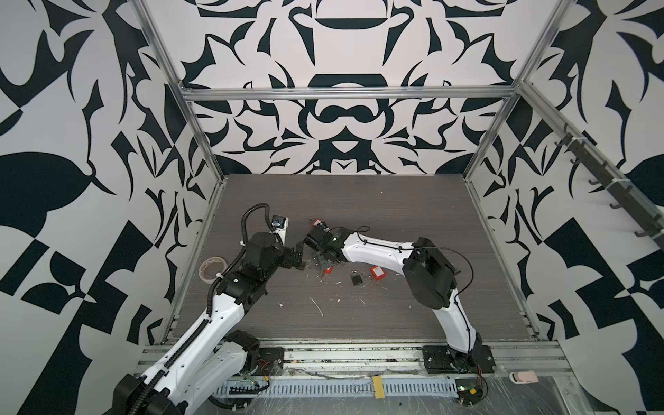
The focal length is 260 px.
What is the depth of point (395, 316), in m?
0.839
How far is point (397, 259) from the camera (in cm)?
55.6
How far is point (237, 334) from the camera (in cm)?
67.5
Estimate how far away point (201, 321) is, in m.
0.488
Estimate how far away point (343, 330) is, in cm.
81.4
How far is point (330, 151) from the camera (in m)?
1.187
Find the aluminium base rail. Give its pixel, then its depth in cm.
(410, 368), 74.3 cm
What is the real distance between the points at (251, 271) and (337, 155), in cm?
73.9
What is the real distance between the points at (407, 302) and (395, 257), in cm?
39.2
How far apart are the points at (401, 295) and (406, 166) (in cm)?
62.7
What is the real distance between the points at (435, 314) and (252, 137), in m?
0.956
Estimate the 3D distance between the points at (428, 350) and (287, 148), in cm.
92.3
